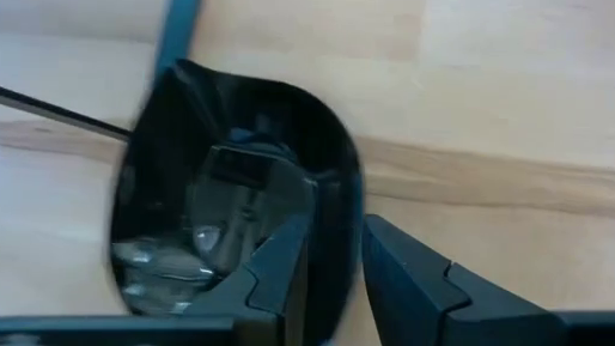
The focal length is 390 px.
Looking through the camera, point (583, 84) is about 0.131 m away.
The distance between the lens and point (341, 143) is 0.126 m.
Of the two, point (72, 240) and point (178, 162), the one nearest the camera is point (178, 162).
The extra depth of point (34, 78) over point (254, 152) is 0.040 m.
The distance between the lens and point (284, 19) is 0.158 m.
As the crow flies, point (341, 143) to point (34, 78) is 0.154 m.
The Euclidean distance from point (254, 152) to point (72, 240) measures 0.092 m.
